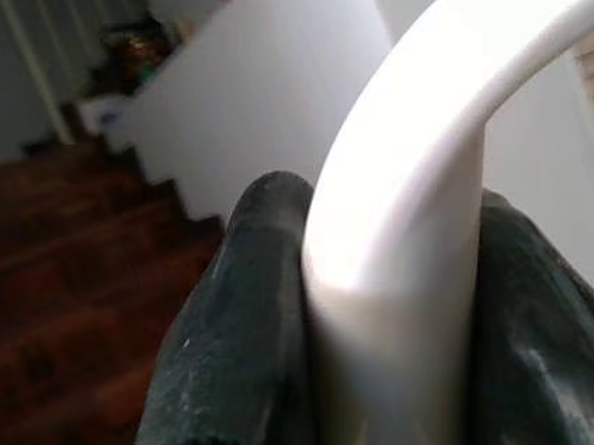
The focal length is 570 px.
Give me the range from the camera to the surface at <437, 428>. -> 2.7 inches.
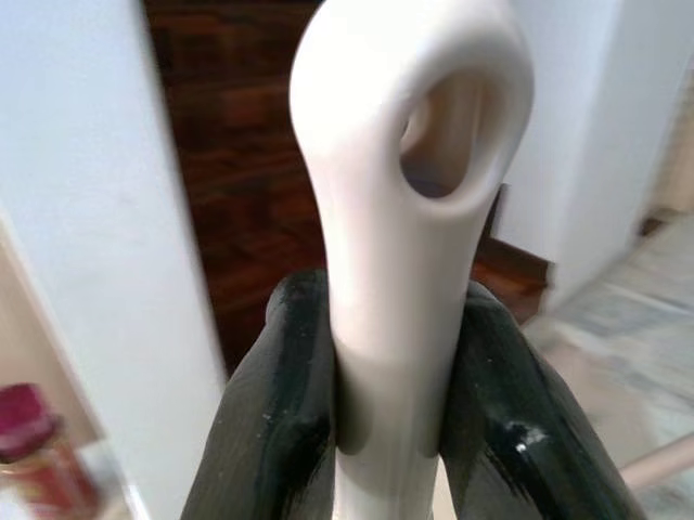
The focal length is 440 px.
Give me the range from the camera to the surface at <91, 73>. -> 14.2 inches.
